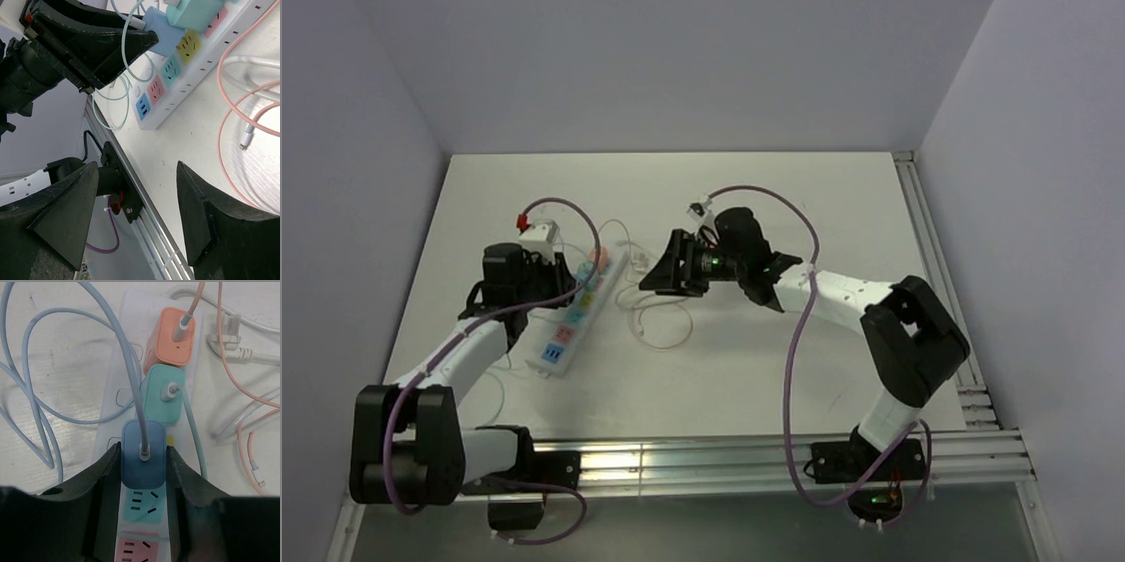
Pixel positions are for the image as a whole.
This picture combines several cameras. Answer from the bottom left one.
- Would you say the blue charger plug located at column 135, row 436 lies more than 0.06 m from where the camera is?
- yes
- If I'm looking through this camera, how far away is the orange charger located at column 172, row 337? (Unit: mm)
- Looks like 161 mm.
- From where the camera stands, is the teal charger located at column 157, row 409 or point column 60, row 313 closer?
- It looks like the teal charger located at column 157, row 409 is nearer.
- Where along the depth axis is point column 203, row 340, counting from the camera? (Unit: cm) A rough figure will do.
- 25 cm, roughly.
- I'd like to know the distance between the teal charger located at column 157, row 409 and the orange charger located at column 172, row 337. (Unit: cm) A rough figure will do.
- Close to 5 cm.
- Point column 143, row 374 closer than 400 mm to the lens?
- yes
